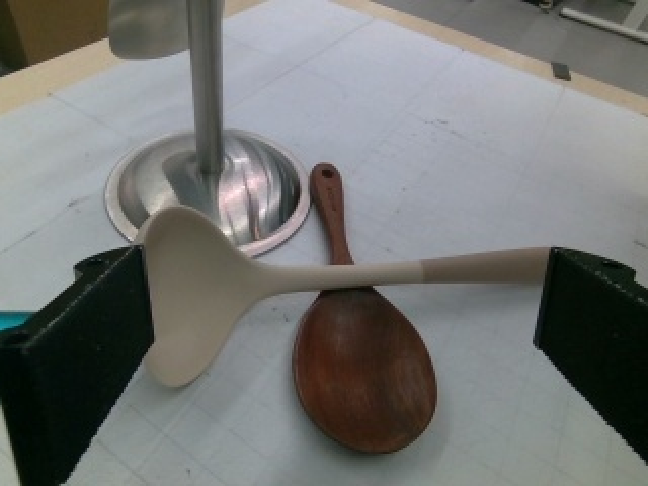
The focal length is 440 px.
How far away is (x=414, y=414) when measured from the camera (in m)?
0.219

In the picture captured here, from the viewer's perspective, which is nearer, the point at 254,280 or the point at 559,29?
the point at 254,280

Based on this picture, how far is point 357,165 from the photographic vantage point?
0.368m

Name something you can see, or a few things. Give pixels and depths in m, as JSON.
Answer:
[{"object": "beige spoon", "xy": [195, 294], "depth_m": 0.239}, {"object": "pole", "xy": [205, 90], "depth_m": 0.259}]

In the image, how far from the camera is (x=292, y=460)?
0.682ft

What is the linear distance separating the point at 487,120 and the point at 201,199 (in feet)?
0.992

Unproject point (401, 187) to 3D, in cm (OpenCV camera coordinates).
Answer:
(6.2, -4.5, 35.8)

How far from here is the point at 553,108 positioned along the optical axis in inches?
19.32

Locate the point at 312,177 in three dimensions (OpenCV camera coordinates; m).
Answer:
(-0.009, -0.049, 0.331)

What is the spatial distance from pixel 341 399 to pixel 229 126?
0.255 metres

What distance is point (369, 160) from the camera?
14.78 inches

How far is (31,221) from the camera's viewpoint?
276 mm

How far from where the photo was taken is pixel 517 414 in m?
0.243

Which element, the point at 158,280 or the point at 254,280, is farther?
the point at 254,280

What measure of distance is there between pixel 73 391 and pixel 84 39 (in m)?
1.849

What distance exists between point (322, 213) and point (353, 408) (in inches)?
5.41

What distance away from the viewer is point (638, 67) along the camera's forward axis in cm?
226.5

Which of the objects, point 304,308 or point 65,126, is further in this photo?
point 65,126
